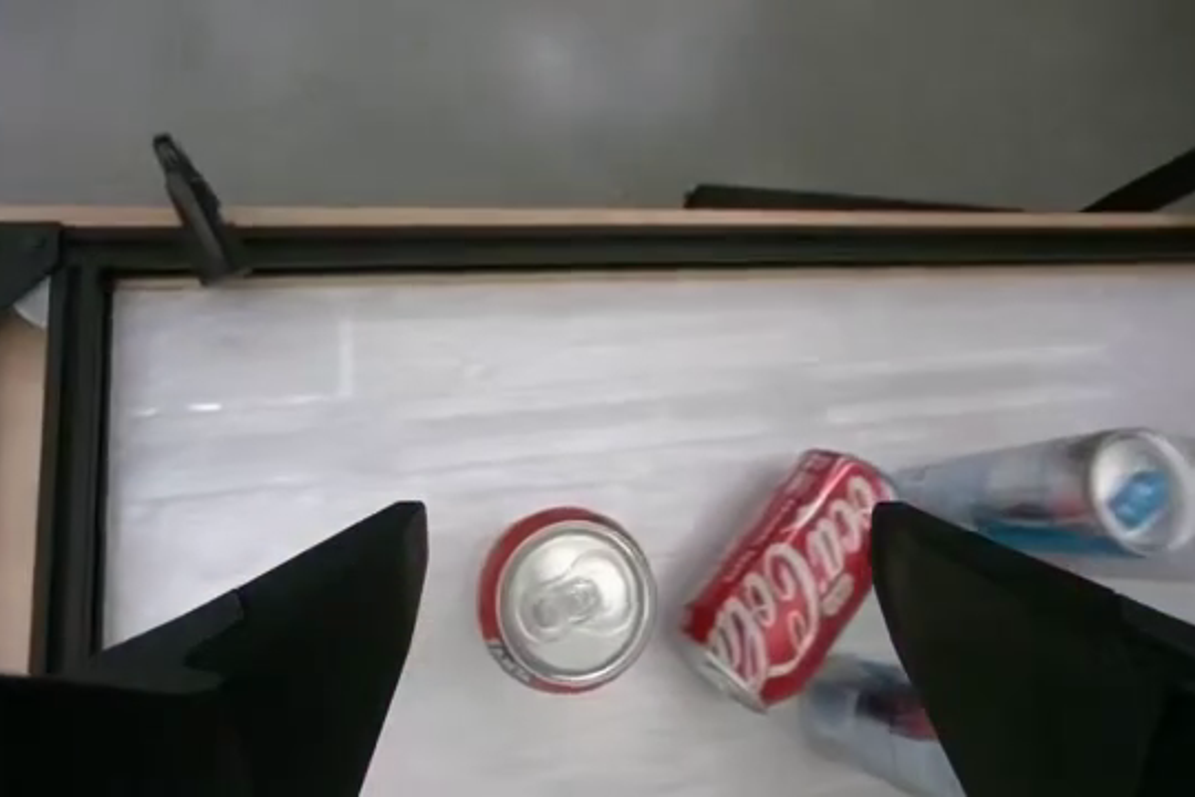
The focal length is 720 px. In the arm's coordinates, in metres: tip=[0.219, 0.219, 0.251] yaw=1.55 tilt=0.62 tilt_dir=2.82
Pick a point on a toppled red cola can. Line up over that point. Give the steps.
Toppled red cola can: pixel (788, 578)
Where the gripper would land: (520, 560)
Error right in the image ~ 0.128 m
Error up in the image ~ -0.005 m
Image right, in the arm's axes = (cos(yaw), sin(yaw)) = (cos(1.55), sin(1.55)) = (0.021, 1.000)
Image up, in the arm's axes = (-sin(yaw), cos(yaw)) = (-1.000, 0.021)
Move = error right * image right + error up * image up = 0.128 * (0.021, 1.000) + (-0.005) * (-1.000, 0.021) = (0.008, 0.128) m
Goal = tip + move = (0.219, 0.219) + (0.008, 0.128) = (0.227, 0.347) m
Distance to move = sqrt(0.008**2 + 0.128**2) = 0.128 m
Already lined up (within 0.02 m)? 0.128 >= 0.02, so no
